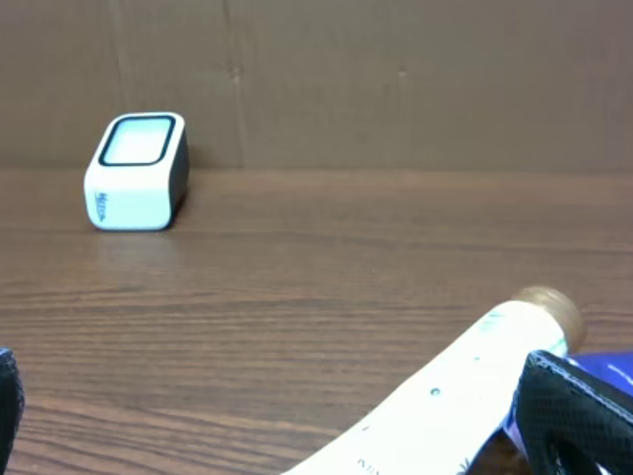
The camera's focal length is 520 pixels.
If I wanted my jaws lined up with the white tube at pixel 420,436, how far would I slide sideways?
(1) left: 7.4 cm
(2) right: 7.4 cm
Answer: 2
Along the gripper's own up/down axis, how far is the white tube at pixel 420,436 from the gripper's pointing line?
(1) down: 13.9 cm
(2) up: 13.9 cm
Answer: 1
